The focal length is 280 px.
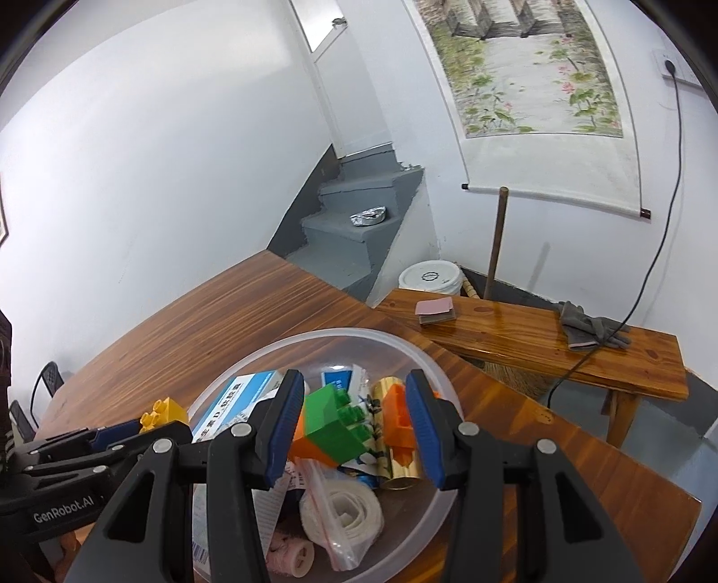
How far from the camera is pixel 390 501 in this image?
0.135 m

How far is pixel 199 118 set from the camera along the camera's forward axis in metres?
1.349

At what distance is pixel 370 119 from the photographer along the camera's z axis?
142.7 cm

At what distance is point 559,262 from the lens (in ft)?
2.718

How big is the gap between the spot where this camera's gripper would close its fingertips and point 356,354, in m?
0.110

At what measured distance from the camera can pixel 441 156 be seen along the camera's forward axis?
3.561ft

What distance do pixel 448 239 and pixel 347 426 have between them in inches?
54.55

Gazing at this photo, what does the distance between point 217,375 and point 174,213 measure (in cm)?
177.1

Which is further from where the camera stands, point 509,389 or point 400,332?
point 400,332

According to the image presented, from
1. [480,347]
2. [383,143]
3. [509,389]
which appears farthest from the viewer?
[383,143]

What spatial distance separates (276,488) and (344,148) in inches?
85.56

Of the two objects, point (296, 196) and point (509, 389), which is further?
point (296, 196)

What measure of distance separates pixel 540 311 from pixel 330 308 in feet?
2.057

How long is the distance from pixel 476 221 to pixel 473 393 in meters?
1.136

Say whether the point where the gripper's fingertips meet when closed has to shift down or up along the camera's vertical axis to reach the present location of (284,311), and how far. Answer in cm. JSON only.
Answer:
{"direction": "up", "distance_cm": 2.8}

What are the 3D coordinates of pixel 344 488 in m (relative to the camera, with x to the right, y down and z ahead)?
(-0.005, 0.088, 0.112)

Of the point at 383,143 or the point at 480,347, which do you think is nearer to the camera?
the point at 480,347

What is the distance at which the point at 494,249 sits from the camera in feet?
2.490

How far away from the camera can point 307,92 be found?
5.342 feet

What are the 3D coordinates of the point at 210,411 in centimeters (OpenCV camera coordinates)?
(-12.2, 8.9, 19.9)

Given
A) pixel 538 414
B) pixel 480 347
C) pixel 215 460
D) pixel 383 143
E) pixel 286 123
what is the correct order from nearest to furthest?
pixel 215 460 < pixel 538 414 < pixel 480 347 < pixel 383 143 < pixel 286 123

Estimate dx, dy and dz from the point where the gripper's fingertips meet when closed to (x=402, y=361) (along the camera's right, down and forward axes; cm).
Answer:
(3.5, 0.5, 7.4)

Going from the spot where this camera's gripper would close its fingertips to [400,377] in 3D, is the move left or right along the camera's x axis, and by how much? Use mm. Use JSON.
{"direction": "right", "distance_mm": 34}

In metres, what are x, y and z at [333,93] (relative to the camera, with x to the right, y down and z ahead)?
(-0.149, -1.549, 1.557)

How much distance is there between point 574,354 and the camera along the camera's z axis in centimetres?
48.5

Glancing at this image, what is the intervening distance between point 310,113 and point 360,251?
1304mm

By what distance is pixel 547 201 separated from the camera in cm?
75.1
